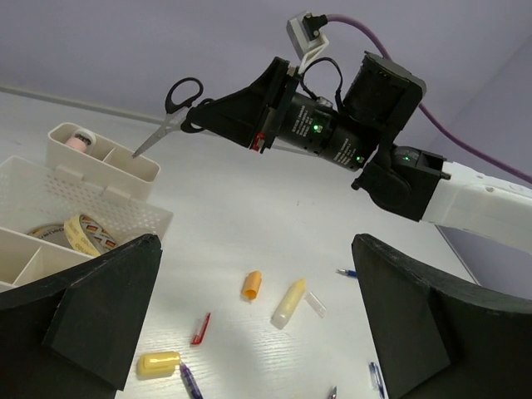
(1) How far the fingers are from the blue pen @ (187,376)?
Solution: The Euclidean distance from the gripper fingertips to the blue pen @ (187,376) is 31.6cm.
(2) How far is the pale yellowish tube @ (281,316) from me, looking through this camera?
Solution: The pale yellowish tube @ (281,316) is at a depth of 49.5cm.
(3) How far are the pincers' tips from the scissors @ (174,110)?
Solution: Distance from the claw tips to the scissors @ (174,110) is estimated at 26.9cm.
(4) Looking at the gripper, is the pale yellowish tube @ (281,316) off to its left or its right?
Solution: The pale yellowish tube @ (281,316) is positioned to the gripper's right.
